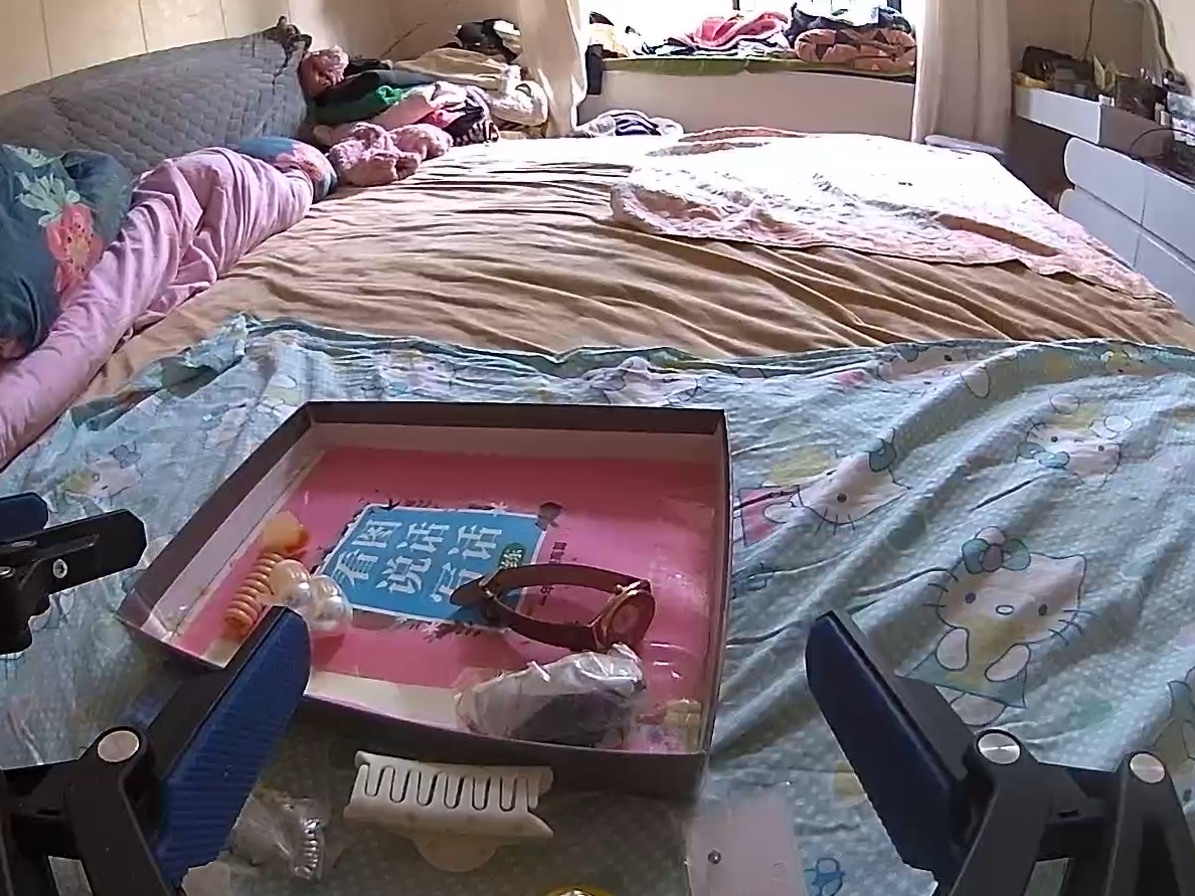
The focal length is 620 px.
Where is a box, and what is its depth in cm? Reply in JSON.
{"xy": [414, 498], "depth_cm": 38.4}
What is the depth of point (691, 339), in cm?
52.4
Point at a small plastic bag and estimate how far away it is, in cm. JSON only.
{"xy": [281, 830], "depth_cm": 19.2}
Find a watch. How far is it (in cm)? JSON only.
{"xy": [627, 616], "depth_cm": 26.6}
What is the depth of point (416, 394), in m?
0.498
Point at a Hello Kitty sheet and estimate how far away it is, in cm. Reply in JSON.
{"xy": [1013, 521], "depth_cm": 27.0}
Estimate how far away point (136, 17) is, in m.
1.274
